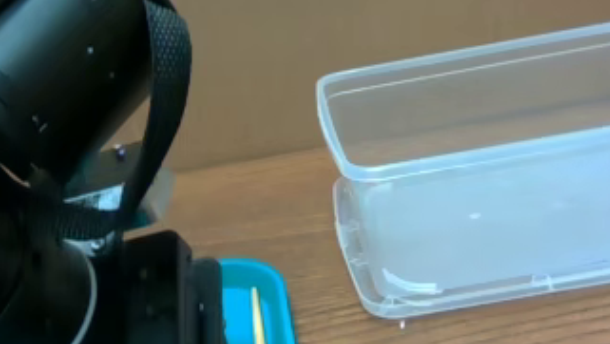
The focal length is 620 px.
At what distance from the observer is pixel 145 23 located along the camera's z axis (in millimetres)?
171

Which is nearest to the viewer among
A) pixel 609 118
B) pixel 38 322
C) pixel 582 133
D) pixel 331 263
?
pixel 38 322

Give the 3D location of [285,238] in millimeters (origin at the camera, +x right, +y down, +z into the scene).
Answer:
(-15, 53, 493)

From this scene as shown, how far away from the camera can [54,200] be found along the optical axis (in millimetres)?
182

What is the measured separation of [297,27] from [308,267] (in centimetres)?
24.5

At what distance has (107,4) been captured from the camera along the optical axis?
0.16 meters

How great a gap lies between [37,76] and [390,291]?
0.945 ft

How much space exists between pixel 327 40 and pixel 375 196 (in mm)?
281

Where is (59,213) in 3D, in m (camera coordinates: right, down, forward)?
(-0.076, 0.013, 0.190)

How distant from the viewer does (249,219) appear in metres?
0.53

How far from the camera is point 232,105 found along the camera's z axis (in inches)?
24.18

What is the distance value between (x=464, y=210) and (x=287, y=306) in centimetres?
12.3

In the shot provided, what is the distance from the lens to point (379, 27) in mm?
588

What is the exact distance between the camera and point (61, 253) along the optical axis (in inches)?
7.74

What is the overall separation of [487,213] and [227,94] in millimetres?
325

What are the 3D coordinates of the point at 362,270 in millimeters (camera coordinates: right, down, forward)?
(39, 68, 425)

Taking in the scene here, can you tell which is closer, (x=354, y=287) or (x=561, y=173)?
(x=561, y=173)

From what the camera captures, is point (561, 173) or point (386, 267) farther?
point (386, 267)

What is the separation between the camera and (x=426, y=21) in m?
0.59

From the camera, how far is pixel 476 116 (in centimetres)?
50.8

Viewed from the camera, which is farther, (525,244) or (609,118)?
(609,118)

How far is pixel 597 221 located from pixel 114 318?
0.29 metres

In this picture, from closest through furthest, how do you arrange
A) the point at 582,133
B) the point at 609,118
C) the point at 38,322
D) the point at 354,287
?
1. the point at 38,322
2. the point at 582,133
3. the point at 354,287
4. the point at 609,118
